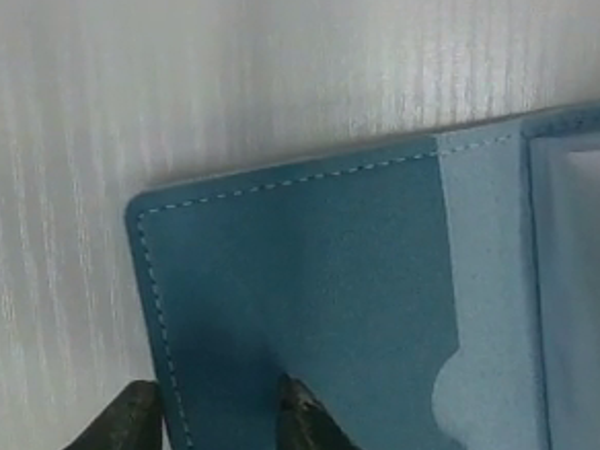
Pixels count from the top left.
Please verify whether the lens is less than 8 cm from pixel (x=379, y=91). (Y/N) N
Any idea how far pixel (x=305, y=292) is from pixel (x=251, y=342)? approximately 1.4 cm
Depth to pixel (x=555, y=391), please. approximately 16.6 cm
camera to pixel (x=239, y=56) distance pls approximately 14.8 cm
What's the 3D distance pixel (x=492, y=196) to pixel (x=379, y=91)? approximately 2.9 cm
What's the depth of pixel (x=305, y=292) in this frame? approximately 15.1 cm
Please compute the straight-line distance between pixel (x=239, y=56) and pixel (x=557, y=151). approximately 6.1 cm
